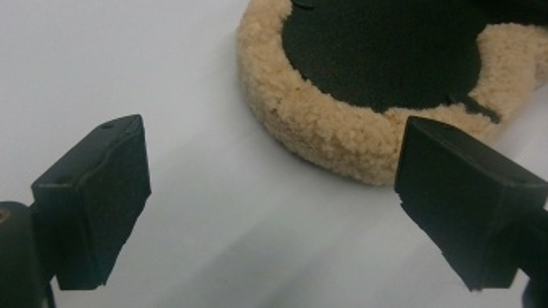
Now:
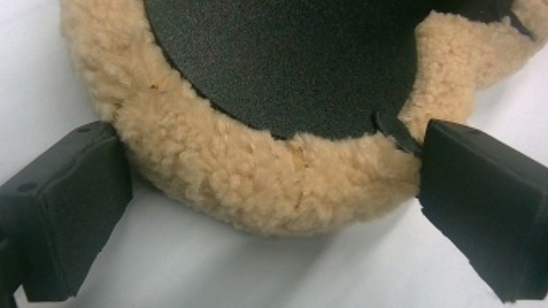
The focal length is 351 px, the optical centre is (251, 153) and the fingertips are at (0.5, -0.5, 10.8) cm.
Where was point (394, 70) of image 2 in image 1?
[462, 65]
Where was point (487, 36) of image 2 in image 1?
[542, 33]
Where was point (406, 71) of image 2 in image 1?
[472, 65]
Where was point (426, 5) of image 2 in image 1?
[487, 20]
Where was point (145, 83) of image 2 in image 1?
[292, 87]
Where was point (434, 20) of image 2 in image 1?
[489, 30]
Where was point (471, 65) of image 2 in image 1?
[528, 54]
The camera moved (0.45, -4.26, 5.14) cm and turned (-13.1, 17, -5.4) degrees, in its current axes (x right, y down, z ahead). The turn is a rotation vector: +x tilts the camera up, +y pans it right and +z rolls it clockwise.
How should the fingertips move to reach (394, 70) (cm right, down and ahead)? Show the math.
Same point in image 1: (462, 65)
Lens distortion: small
With the camera's turn undone = (462, 65) rotated by (13.1, -17, 5.4) degrees = (359, 6)
Disparity in y = 6 - 70 = -64 px
Pixels from centre = 6 - 153 = -147 px
Depth = (focal length × move down - pixels from centre × move ahead) / disparity = (351 × (-4.26) - (-147) × 5.14) / (-64) = (-1495.26 - (-755.58)) / (-64) = -739.68 / (-64) = 11.6 cm
Right of the camera = (x - centre x) × depth / focal length = (394 - 251) × 11.6 / 351 = 4.7 cm
Down from the camera = (y - centre y) × depth / focal length = (70 - 153) × 11.6 / 351 = -2.7 cm
From the fingertips = (right, down, depth) - fingertips = (4.7, -2.7, 11.6) - (0.5, -0.5, 10.8) = (4.2, -2.2, 0.8) cm
Between the fingers? no
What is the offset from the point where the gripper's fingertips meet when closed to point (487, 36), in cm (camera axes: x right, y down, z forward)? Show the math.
Same point in image 1: (542, 33)
Lens distortion: small
With the camera's turn undone = (542, 33) rotated by (13.1, -17, 5.4) degrees = (426, -12)
Disparity in x = 426 - 487 = -61 px
Pixels from centre = 426 - 251 = 175 px
Depth = (focal length × move right - pixels from centre × move ahead) / disparity = (351 × 0.45 - 175 × 5.14) / (-61) = (157.95 - 899.5) / (-61) = -741.55 / (-61) = 12.2 cm
Right of the camera = (x - centre x) × depth / focal length = (487 - 251) × 12.2 / 351 = 8.2 cm
Down from the camera = (y - centre y) × depth / focal length = (36 - 153) × 12.2 / 351 = -4.1 cm
From the fingertips = (right, down, depth) - fingertips = (8.2, -4.1, 12.2) - (0.5, -0.5, 10.8) = (7.7, -3.6, 1.4) cm
Between the fingers? no
